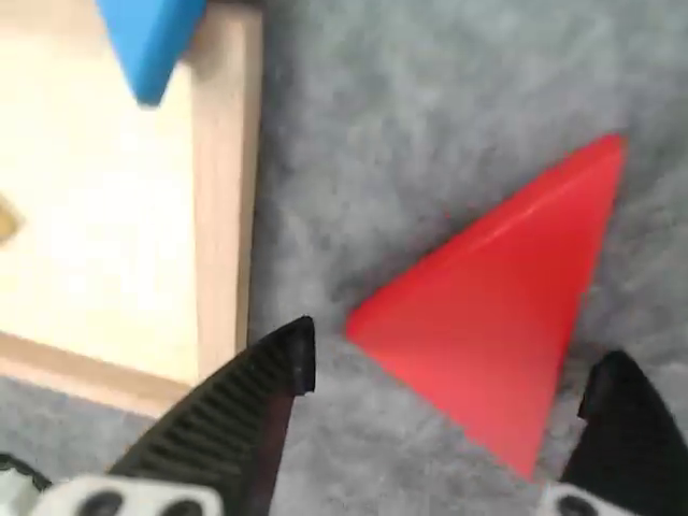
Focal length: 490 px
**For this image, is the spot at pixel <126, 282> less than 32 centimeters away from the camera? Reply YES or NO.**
YES

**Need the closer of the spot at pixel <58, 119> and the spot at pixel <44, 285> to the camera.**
the spot at pixel <58, 119>

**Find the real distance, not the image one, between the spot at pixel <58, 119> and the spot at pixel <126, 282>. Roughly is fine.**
~4 centimeters

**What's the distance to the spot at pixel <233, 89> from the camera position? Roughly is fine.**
~9 centimeters

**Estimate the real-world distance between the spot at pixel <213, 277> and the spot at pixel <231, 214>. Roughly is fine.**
~2 centimeters

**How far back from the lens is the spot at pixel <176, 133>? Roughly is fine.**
~10 centimeters

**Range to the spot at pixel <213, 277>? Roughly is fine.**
~11 centimeters

